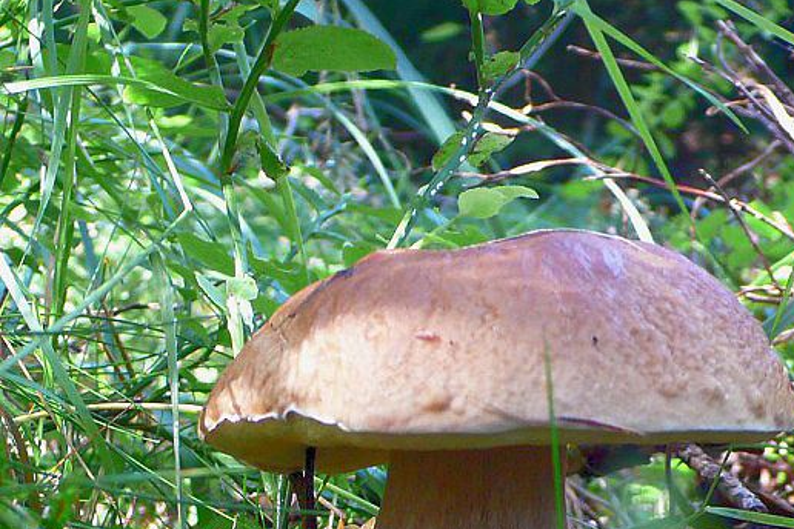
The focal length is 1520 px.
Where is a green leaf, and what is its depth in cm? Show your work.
Pixel: (331, 51)
Opposite edges: (276, 49), (393, 53)
Size in the image = √((393 − 276)² + (53 − 49)²) = 117 px
Actual size ≈ 3.0 cm
Distance = focal length × actual size / size in the image = 1520 × 3.0 / 117 = 39.0 cm
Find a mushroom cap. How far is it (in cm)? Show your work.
Pixel: (499, 355)
Opposite edges: (217, 383), (767, 342)
Size in the image = √((767 − 217)² + (383 − 342)²) = 552 px
Actual size ≈ 11.9 cm
Distance = focal length × actual size / size in the image = 1520 × 11.9 / 552 = 32.8 cm
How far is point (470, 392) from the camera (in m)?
0.312
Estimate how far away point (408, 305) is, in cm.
32.6
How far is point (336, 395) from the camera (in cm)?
32.0
